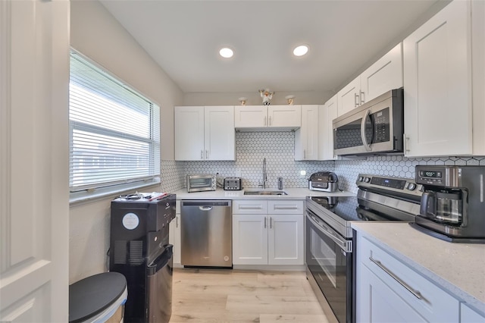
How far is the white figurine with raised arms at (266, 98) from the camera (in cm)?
269.9
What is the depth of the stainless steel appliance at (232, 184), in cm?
276.4
